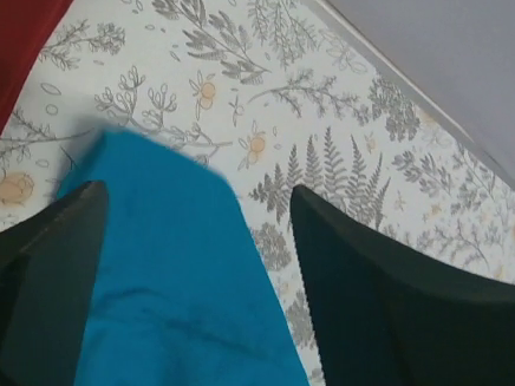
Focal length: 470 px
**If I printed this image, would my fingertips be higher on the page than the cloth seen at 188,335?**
Yes.

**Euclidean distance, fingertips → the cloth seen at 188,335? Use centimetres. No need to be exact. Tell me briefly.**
21cm, roughly.

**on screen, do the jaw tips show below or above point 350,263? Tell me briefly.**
The jaw tips appear above point 350,263 in the shot.

